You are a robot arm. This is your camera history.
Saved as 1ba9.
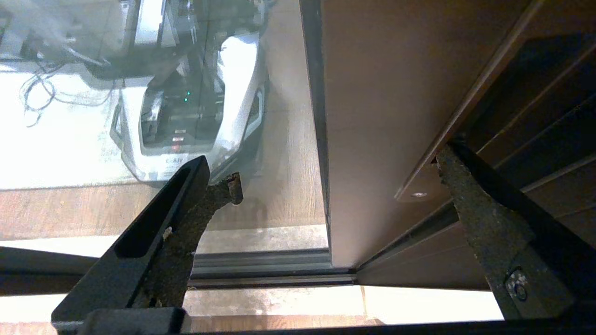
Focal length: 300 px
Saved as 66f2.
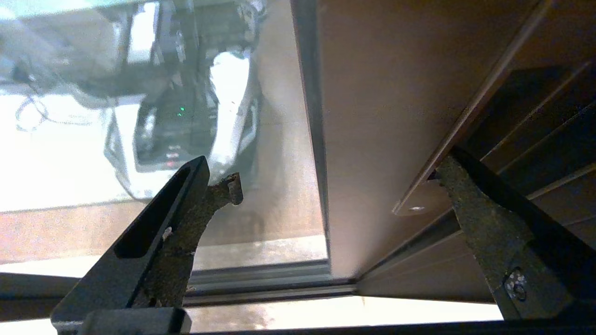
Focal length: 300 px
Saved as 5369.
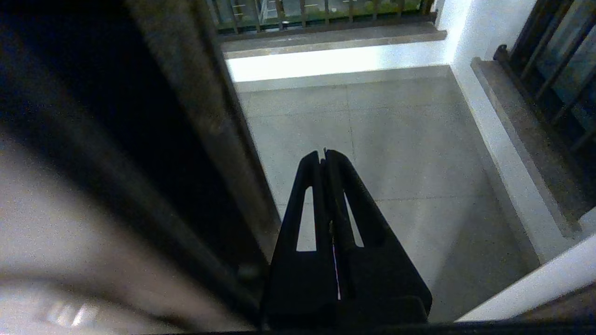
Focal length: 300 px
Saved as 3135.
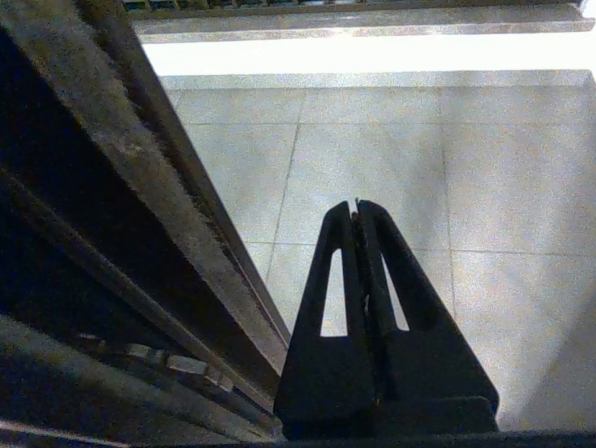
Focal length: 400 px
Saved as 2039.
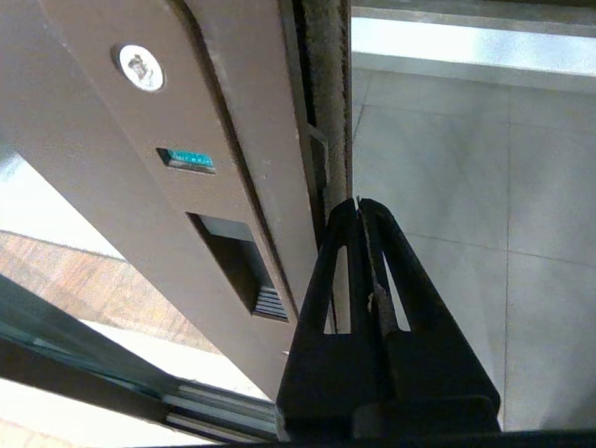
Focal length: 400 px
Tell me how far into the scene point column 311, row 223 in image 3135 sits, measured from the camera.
The depth of point column 311, row 223 in image 3135 is 1.613 m.
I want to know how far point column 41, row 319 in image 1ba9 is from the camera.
From where the picture was taken, point column 41, row 319 in image 1ba9 is about 1.014 m away.
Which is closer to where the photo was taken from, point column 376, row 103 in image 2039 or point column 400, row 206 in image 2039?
Weighing point column 376, row 103 in image 2039 against point column 400, row 206 in image 2039 for camera distance, the nearer is point column 400, row 206 in image 2039.
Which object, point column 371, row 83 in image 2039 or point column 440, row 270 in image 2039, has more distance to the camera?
In terms of distance to the camera, between point column 371, row 83 in image 2039 and point column 440, row 270 in image 2039 the larger belongs to point column 371, row 83 in image 2039.
